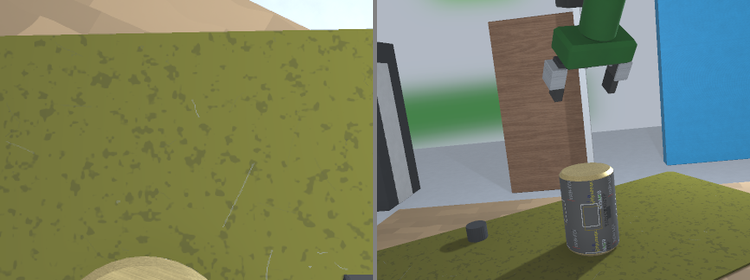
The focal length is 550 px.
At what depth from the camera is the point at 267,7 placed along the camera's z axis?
3.518 ft

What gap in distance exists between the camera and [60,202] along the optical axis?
0.327 m

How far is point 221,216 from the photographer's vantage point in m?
0.322

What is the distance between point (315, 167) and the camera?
329 mm

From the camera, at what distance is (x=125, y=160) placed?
0.334 metres

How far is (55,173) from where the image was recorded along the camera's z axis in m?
0.333

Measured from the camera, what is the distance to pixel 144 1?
0.369m

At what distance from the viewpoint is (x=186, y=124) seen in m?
0.340

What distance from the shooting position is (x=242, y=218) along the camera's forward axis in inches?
12.64
